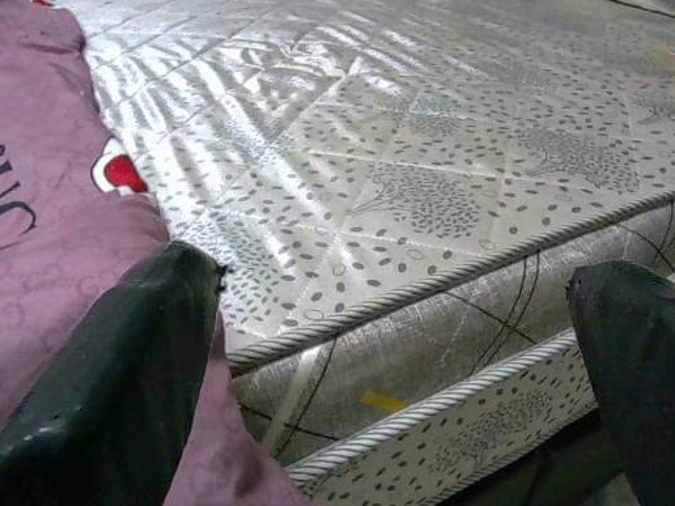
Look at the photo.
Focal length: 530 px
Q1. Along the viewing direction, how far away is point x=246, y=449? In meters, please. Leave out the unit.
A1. 0.216

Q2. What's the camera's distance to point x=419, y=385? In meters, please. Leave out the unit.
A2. 0.328

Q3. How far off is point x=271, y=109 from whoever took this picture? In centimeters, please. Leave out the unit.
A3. 53.9

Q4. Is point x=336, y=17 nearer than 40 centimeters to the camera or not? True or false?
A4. False.

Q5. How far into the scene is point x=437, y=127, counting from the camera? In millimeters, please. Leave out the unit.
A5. 496

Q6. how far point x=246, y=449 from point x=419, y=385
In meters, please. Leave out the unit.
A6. 0.141

